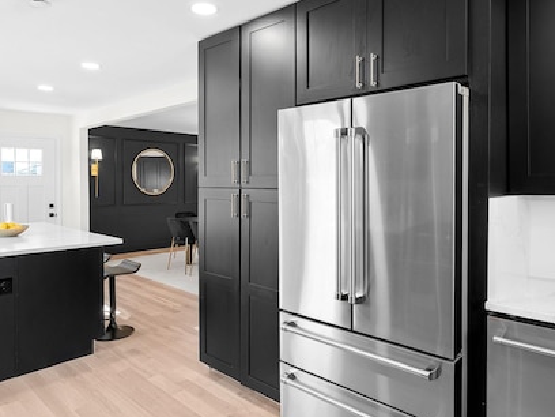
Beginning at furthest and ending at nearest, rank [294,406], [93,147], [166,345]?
[93,147], [166,345], [294,406]

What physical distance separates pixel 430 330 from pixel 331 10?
1.64 meters

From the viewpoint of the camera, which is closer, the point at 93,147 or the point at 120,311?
the point at 120,311

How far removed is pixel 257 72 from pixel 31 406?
2459 mm

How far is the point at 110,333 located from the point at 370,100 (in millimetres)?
3130

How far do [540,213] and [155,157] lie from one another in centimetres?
742

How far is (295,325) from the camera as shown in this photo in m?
2.36

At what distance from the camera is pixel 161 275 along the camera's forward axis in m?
6.43

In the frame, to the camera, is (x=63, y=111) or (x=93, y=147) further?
(x=93, y=147)

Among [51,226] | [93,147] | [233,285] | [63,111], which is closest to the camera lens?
[233,285]

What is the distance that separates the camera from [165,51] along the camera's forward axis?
341 cm

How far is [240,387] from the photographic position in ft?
9.78

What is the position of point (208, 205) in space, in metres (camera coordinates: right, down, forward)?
(-0.48, -0.03, 3.05)

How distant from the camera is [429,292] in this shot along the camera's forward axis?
183 centimetres

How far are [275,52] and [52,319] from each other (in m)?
2.51

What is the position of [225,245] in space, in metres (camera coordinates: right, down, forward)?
(-0.35, 0.24, 2.93)

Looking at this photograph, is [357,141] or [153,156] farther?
[153,156]

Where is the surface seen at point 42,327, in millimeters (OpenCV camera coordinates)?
(-1709, 860, 3224)

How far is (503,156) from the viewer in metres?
1.97

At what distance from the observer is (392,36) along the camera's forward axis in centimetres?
199

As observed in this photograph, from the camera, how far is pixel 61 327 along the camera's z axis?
3.32 metres

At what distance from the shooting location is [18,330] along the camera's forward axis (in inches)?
122

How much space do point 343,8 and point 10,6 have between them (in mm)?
1962
